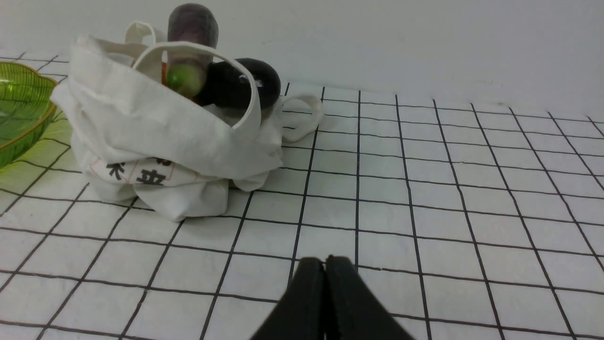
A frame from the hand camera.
<question>camera to the bag located at 155,137 distance pls
In inches, please.</question>
<answer>11.3</answer>
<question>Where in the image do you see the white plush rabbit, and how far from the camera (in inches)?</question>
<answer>Not in view</answer>
<question>Please report the distance between the lens and point 232,278. In inches, please.</question>
<answer>12.4</answer>
<question>How far is point 373,52 from where the picture was taken? In inches, please.</question>
<answer>22.3</answer>
